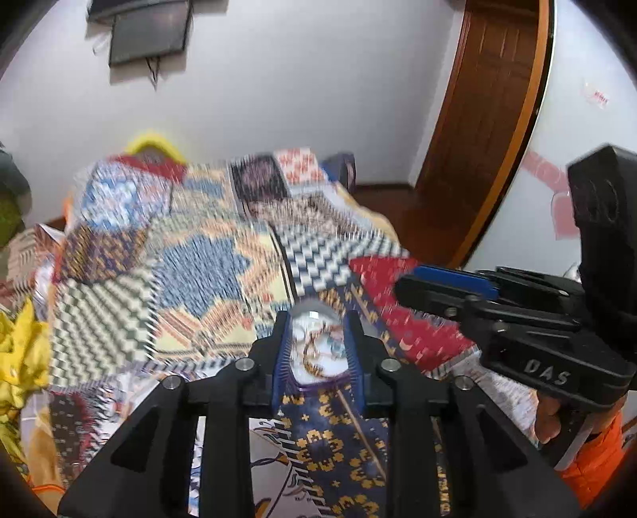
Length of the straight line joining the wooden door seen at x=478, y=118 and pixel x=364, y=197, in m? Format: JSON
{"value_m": 1.13}
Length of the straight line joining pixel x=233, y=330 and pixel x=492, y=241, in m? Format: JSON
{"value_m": 1.20}
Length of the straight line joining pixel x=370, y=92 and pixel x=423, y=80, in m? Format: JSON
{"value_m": 0.54}
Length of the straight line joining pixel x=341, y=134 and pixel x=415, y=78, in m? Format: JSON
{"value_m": 0.77}
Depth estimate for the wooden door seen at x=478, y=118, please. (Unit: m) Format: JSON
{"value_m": 1.30}
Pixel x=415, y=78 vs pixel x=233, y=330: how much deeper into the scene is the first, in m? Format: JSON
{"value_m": 1.12}
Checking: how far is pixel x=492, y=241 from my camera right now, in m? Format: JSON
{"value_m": 0.98}
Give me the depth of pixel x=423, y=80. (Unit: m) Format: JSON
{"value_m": 1.39}
